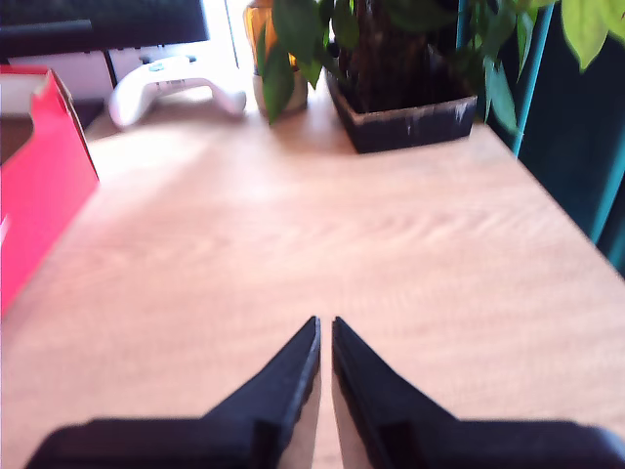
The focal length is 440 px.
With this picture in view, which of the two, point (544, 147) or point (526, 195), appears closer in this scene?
point (526, 195)

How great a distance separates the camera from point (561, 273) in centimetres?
30.1

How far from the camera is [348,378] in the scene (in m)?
0.10

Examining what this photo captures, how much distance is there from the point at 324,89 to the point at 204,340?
0.38 meters

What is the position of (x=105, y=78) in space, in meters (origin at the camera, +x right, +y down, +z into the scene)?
(-0.268, -0.197, 0.564)

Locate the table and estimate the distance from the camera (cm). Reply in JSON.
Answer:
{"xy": [391, 245], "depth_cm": 33.4}

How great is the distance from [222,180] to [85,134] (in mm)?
208

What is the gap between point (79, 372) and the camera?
0.893 ft

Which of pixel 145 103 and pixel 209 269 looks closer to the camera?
pixel 209 269

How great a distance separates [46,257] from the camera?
354mm

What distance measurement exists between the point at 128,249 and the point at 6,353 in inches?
4.18

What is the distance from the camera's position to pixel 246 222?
0.37 metres

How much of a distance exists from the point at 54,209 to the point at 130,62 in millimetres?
274

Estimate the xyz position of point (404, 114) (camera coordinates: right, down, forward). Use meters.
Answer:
(0.079, -0.109, 0.405)

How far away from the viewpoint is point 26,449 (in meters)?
0.24

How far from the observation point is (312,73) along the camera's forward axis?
478mm

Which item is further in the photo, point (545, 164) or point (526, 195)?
point (545, 164)

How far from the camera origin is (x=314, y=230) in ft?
1.17
